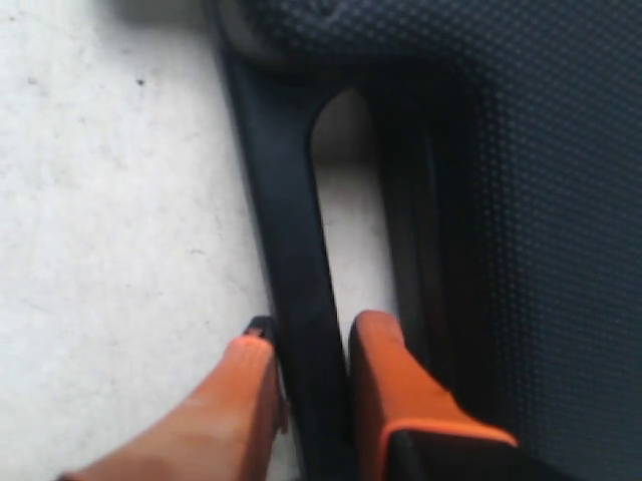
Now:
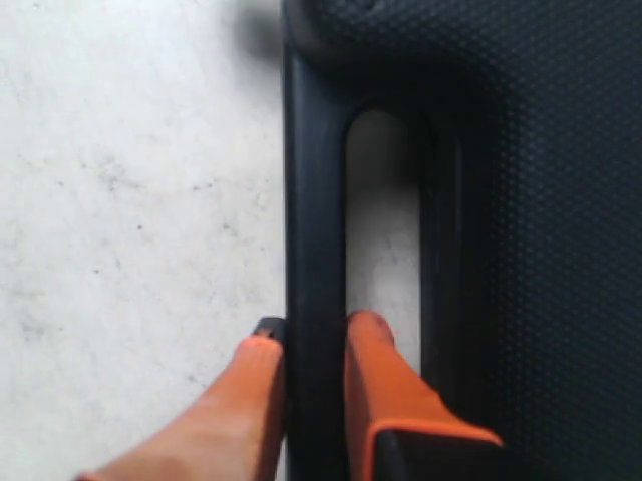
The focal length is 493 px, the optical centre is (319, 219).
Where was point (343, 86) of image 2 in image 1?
moved
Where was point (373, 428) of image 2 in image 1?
on the gripper
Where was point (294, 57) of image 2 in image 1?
moved
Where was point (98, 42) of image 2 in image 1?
out of view
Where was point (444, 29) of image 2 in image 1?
moved
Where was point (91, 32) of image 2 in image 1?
out of view
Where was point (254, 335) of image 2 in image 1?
on the gripper
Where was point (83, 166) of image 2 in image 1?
out of view
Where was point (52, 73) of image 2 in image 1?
out of view
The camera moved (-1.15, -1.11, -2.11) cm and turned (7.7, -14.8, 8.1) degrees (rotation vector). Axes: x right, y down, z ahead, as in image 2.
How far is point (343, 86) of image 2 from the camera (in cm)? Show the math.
Match in image 1: it moved, so can't triangulate
Depth by eye ≈ 10.1 cm
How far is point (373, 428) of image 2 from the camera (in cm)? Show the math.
Match in image 1: it moves with the camera, so can't triangulate
Depth by eye ≈ 7.5 cm
